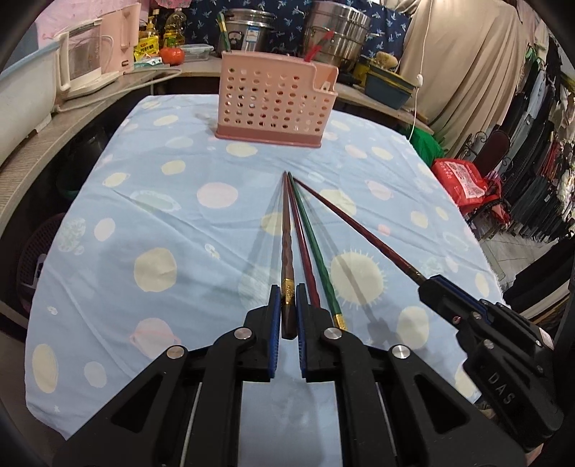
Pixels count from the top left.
The spot at pixel x=436, y=349 or the spot at pixel x=259, y=101: which one is farther away from the camera?
Options: the spot at pixel x=259, y=101 | the spot at pixel x=436, y=349
the spot at pixel x=259, y=101
What distance is there between the spot at pixel x=252, y=275 and the spot at pixel x=458, y=319?
Options: 169 mm | 106 mm | 270 mm
169 mm
Guess how far the spot at pixel x=273, y=346 is from the lens.
Options: 123 mm | 76 mm
76 mm
